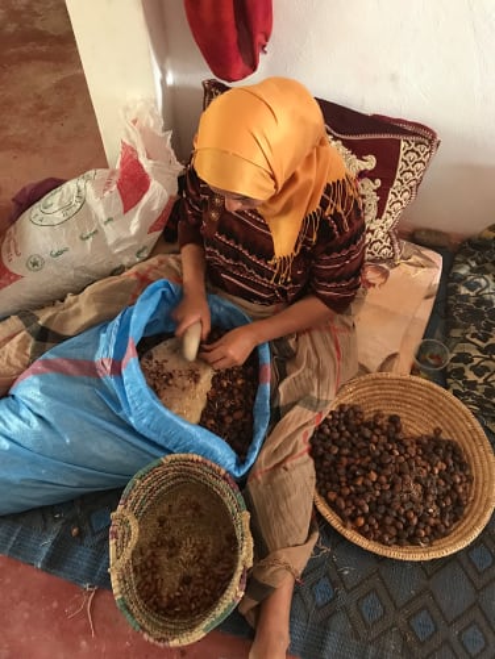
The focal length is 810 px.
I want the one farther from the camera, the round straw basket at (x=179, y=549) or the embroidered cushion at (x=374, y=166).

The embroidered cushion

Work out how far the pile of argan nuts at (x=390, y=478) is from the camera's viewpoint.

Around 176 cm

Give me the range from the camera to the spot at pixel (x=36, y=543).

Around 173 cm

